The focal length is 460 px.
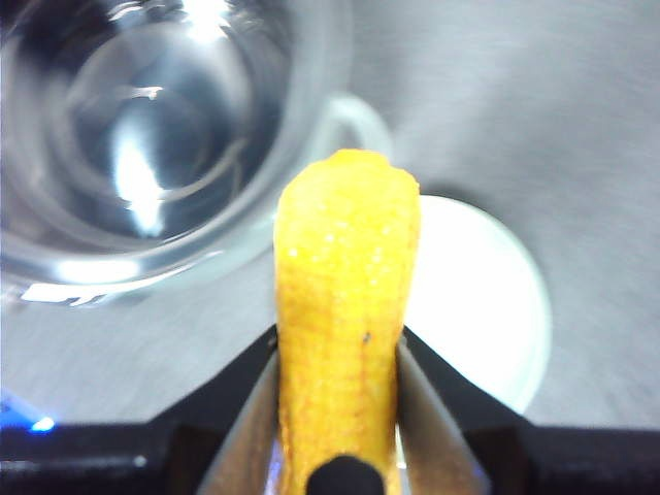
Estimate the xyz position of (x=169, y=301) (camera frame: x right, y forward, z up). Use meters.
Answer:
(-0.131, 0.362, -0.043)

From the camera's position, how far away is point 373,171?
10.9 centimetres

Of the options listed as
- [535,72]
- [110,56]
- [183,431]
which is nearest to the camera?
[183,431]

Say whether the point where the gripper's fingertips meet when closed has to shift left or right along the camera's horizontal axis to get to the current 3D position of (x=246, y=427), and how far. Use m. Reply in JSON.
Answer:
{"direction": "left", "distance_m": 0.017}

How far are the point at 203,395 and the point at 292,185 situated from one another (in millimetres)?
50

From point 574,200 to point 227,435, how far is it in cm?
37.8

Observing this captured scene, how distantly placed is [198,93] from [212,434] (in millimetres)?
311

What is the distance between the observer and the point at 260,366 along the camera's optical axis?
0.10 meters

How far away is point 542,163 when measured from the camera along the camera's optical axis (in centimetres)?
38.3

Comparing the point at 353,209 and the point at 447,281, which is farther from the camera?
the point at 447,281

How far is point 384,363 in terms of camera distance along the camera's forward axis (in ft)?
0.34

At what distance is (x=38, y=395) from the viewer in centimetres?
35.2

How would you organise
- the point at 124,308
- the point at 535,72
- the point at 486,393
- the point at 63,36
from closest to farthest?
the point at 486,393 → the point at 63,36 → the point at 124,308 → the point at 535,72

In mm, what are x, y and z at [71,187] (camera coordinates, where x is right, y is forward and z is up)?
(-185, 324, 41)

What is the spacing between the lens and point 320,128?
0.842 ft

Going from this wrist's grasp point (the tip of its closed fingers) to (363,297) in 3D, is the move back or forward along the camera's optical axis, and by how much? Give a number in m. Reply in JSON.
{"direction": "back", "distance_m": 0.034}

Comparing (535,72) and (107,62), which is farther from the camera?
(535,72)

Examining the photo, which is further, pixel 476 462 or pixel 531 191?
pixel 531 191

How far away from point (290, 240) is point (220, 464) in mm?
47

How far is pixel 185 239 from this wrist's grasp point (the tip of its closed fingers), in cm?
12.9

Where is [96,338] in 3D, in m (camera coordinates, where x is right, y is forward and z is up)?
(-0.185, 0.357, -0.071)

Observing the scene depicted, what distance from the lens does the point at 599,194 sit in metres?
0.39

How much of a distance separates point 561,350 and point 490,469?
0.35m

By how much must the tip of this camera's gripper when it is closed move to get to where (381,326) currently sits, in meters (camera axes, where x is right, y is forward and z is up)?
(0.010, -0.031, 0.008)

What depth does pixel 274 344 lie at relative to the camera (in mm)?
114

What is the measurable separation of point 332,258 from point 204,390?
0.121 ft

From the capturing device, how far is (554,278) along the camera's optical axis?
38.2 centimetres
